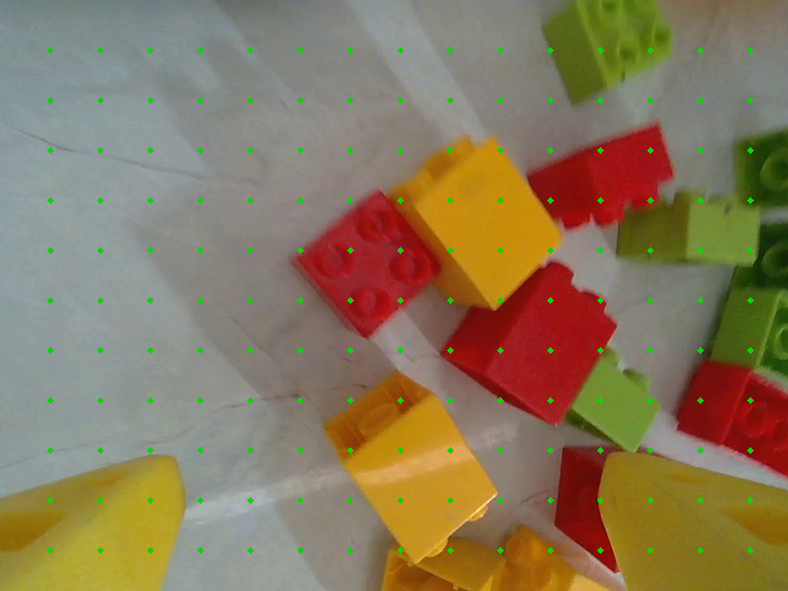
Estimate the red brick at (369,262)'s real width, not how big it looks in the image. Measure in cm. 3.2 centimetres
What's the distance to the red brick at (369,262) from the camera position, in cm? 13.8 centimetres
